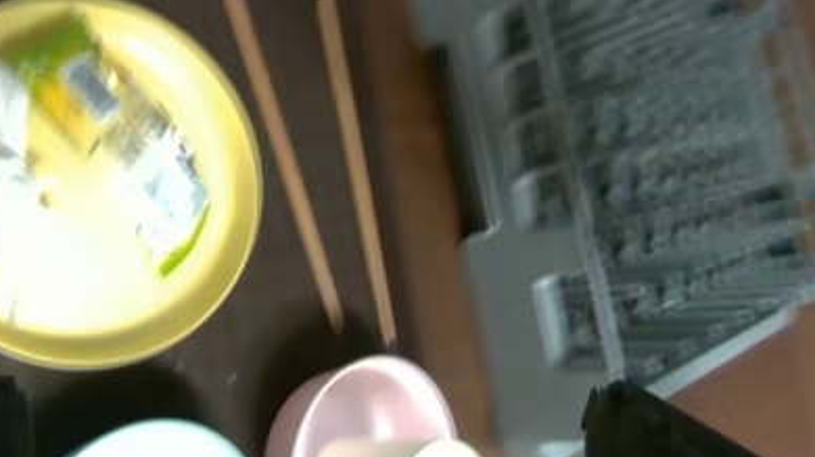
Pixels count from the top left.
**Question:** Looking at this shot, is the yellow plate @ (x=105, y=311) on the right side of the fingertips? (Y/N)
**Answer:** N

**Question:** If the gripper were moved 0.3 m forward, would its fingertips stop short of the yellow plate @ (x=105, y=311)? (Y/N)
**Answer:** N

